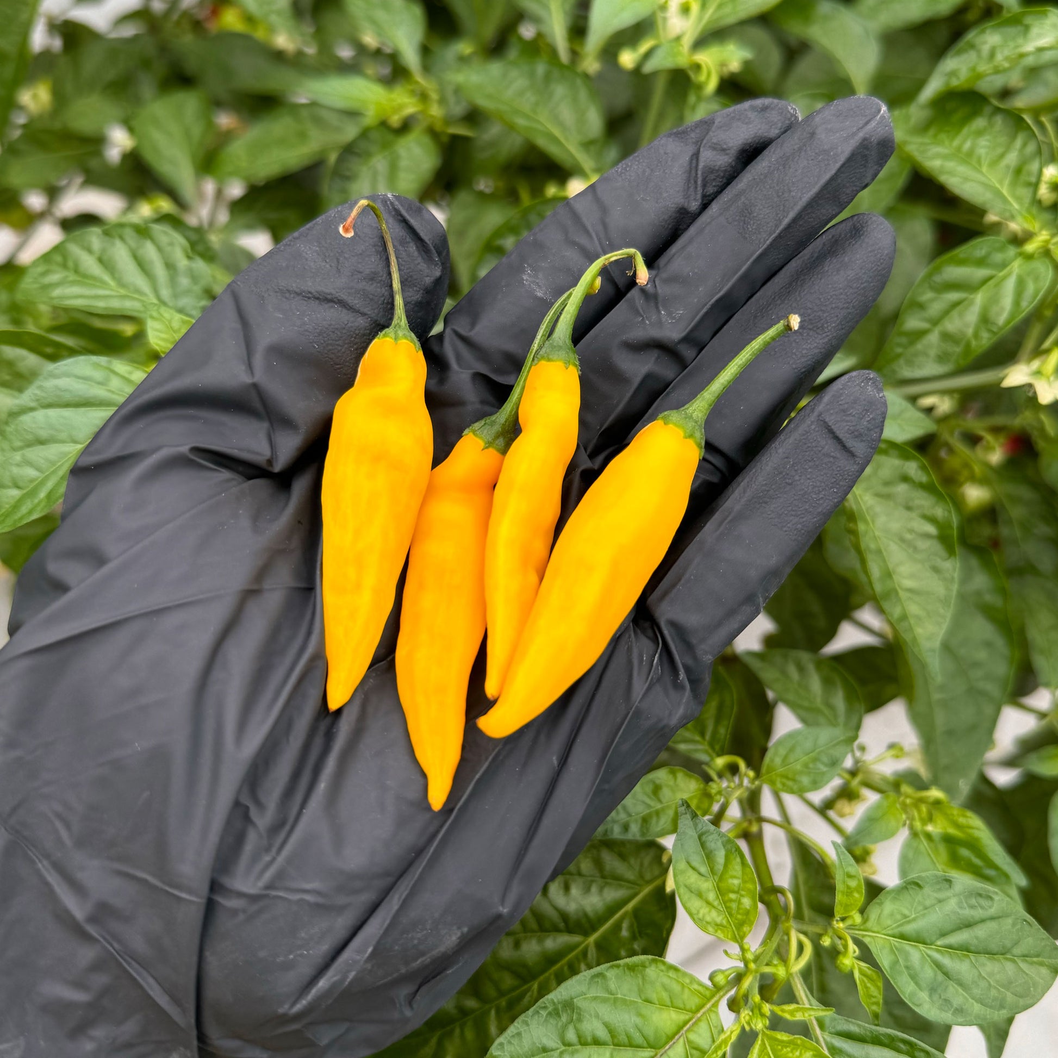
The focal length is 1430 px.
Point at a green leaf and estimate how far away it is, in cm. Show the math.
Position in the image: (963, 676)
Opposite edges: (941, 788), (986, 551)
Apparent size = sqrt((986 - 941)**2 + (788 - 551)**2) = 241 px
True size ~ 4.9 cm
Distance = focal length * true size / apparent size = 1430 * 4.9 / 241 = 29.1 cm
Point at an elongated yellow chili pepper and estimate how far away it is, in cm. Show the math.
Position in the image: (450, 586)
Opposite edges: (430, 802), (565, 294)
Apparent size = sqrt((565 - 430)**2 + (802 - 294)**2) = 526 px
True size ~ 9.2 cm
Distance = focal length * true size / apparent size = 1430 * 9.2 / 526 = 25.0 cm
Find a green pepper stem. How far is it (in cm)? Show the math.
Position in the image: (508, 412)
Opposite edges: (487, 447), (571, 288)
Apparent size = sqrt((571 - 487)**2 + (447 - 288)**2) = 180 px
True size ~ 3.2 cm
Distance = focal length * true size / apparent size = 1430 * 3.2 / 180 = 25.4 cm
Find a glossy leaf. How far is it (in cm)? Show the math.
Position in the image: (907, 545)
Opposite edges: (885, 441), (932, 667)
Apparent size = sqrt((932 - 885)**2 + (667 - 441)**2) = 231 px
True size ~ 4.3 cm
Distance = focal length * true size / apparent size = 1430 * 4.3 / 231 = 26.6 cm
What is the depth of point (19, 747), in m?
0.24
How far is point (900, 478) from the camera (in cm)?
27.0
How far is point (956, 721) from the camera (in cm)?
28.9
